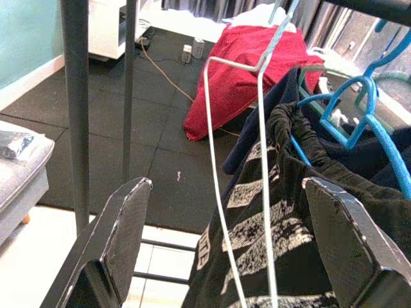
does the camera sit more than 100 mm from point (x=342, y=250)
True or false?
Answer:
false
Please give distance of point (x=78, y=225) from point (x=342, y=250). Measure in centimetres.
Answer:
39.3 cm
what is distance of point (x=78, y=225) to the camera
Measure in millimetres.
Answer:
387 mm
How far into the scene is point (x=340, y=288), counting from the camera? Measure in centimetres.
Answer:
8.2 cm
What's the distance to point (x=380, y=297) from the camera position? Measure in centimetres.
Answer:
6.9 cm
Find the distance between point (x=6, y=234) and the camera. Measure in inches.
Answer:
28.0 in
